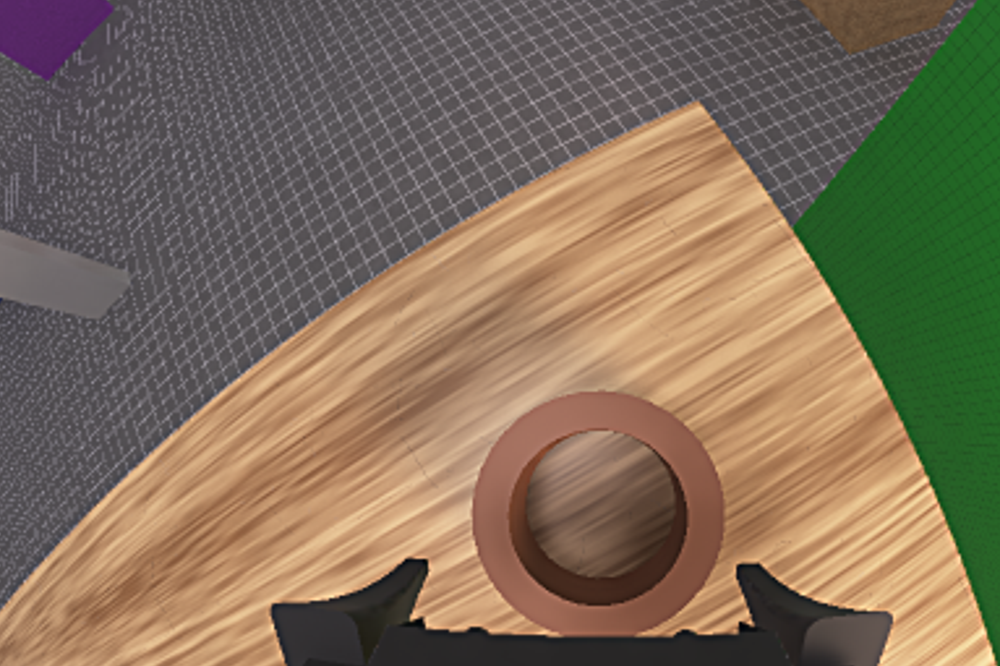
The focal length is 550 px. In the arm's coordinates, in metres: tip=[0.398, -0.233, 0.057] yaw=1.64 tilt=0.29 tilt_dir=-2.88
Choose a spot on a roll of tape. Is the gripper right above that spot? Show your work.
Roll of tape: pixel (565, 588)
Where the gripper would land: (598, 505)
Offset right in the image ≈ -0.013 m
Offset up in the image ≈ -0.035 m
Image right, in the arm's axes = (cos(yaw), sin(yaw)) = (cos(1.64), sin(1.64)) = (-0.069, 0.998)
Image up, in the arm's axes = (-sin(yaw), cos(yaw)) = (-0.998, -0.069)
Move = offset right × image right + offset up × image up = -0.013 × (-0.069, 0.998) + (-0.035) × (-0.998, -0.069) = (0.036, -0.011) m
Goal = tip + move = (0.398, -0.233) + (0.036, -0.011) = (0.434, -0.244) m
Distance to move = √(0.036² + (-0.011)²) = 0.038 m
Lined up (within 0.02 m)? 0.038 ≥ 0.02, so no
